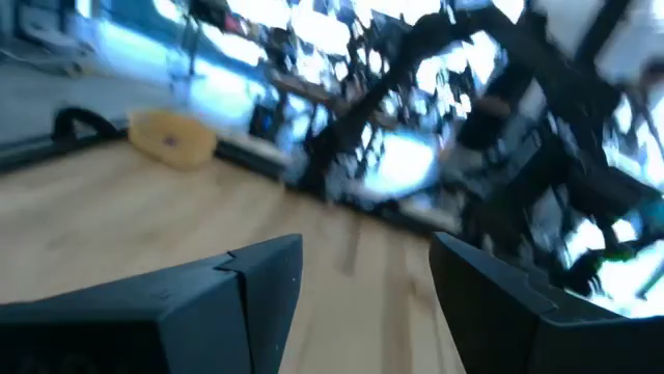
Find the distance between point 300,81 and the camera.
Close to 206.4 centimetres.
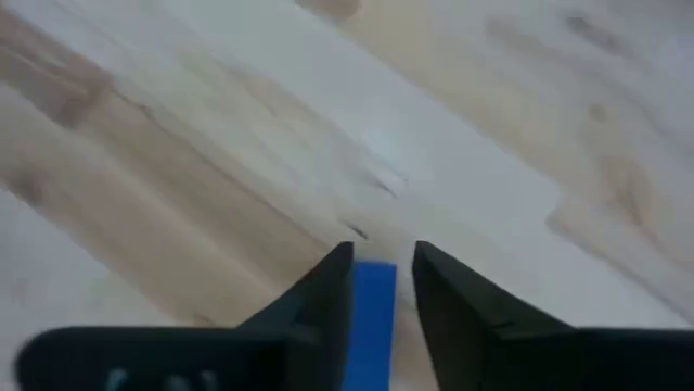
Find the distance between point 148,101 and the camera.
Close to 19.3 centimetres.
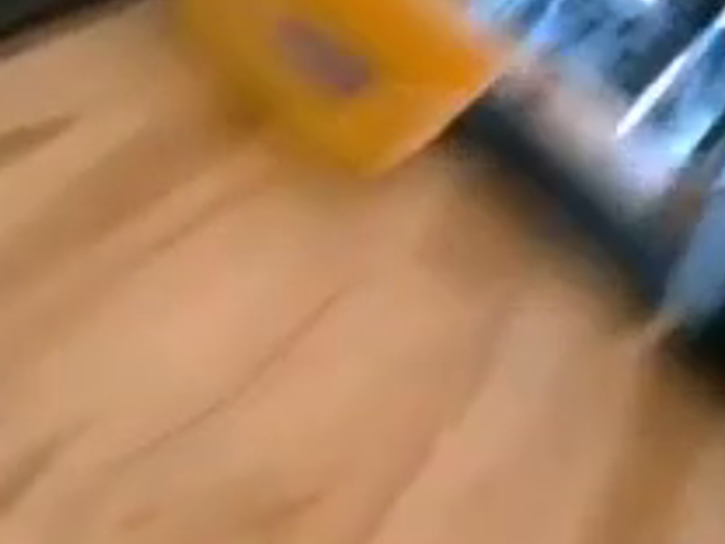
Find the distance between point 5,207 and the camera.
Close to 41.7 centimetres.
